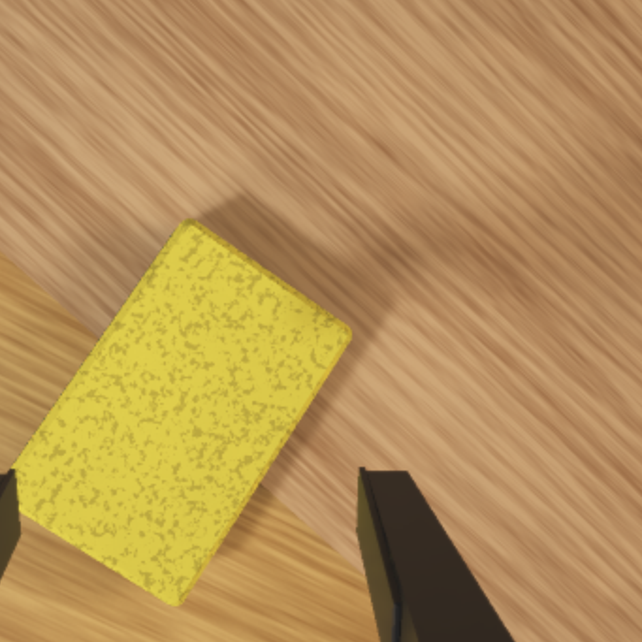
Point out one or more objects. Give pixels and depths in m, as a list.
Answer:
- sponge (177, 413): 0.223 m

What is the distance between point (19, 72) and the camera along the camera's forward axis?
0.233m

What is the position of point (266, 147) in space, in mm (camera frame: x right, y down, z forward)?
(-17, -55, 252)

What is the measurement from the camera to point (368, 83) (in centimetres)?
26.0

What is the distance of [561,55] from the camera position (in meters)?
0.277

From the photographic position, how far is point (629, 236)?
0.934 feet

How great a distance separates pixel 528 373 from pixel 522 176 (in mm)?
65

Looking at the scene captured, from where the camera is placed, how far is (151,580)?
0.732 ft

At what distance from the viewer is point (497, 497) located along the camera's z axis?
10.81 inches

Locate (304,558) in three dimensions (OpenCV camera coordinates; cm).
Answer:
(-0.6, 7.3, 26.1)

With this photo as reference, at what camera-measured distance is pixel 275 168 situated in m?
0.253

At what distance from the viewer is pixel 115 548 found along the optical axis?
0.220 meters
